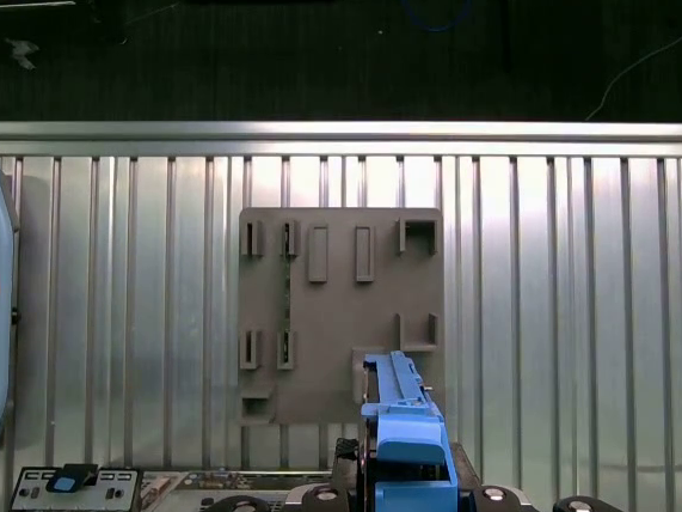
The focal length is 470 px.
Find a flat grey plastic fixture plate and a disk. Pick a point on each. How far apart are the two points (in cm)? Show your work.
Flat grey plastic fixture plate: at (336, 315), depth ≈ 47.5 cm
Disk: at (401, 428), depth ≈ 12.1 cm
Gap across the image ≈ 4.5 cm
Depth gap = 47.5 - 12.1 = 35.4 cm
Straight-line distance = sqrt(gap across the image^2 + depth gap^2) = sqrt(4.5^2 + 35.4^2) = 35.7 cm
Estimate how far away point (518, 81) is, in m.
1.31
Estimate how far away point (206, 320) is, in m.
0.48
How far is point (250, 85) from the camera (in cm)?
129.3
